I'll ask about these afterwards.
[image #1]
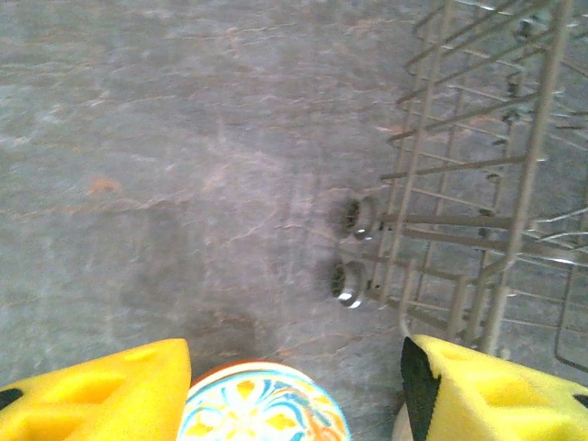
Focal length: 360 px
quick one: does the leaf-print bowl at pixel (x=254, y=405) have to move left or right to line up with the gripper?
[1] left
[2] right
[2]

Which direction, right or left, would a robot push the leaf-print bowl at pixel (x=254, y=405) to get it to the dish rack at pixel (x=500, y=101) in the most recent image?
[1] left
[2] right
[2]

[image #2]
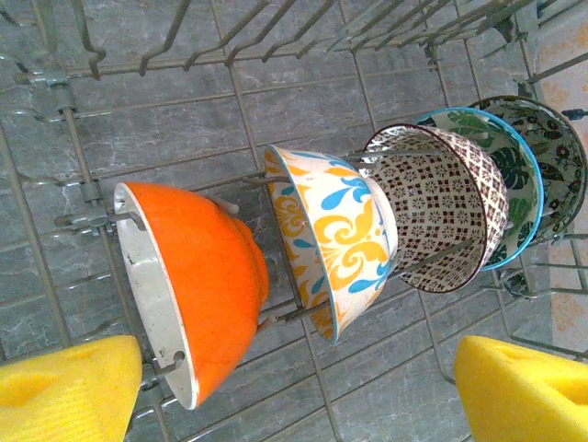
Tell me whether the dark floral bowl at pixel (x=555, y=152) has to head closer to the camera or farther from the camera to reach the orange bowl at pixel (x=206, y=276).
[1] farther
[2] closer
[2]

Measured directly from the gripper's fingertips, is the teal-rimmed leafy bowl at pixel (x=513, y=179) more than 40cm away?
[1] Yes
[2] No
[2]

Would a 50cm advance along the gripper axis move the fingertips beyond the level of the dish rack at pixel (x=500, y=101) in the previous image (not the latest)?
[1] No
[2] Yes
[2]

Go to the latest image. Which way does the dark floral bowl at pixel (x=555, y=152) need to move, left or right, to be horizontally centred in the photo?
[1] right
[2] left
[2]

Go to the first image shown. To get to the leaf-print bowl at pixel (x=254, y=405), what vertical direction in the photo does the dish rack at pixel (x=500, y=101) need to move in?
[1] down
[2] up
[1]

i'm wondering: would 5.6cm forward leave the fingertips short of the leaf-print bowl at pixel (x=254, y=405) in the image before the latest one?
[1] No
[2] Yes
[2]

